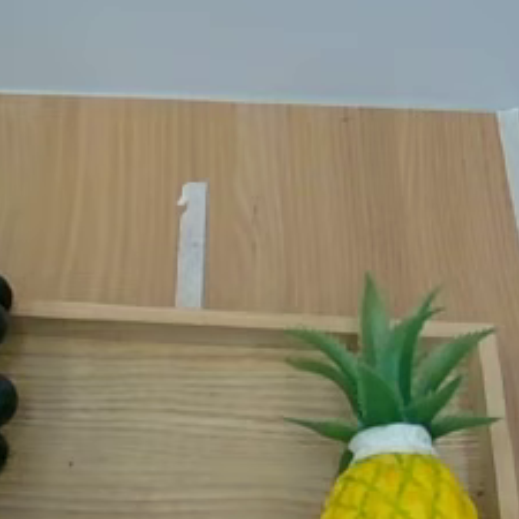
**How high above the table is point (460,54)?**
Point (460,54) is 36 mm above the table.

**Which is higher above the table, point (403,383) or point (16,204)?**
Of point (403,383) and point (16,204), point (403,383) is higher.

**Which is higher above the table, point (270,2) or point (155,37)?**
The one that's higher is point (270,2).

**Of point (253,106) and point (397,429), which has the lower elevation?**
Of point (253,106) and point (397,429), point (253,106) is lower.

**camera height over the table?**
The lens's height over the table is 338 mm.

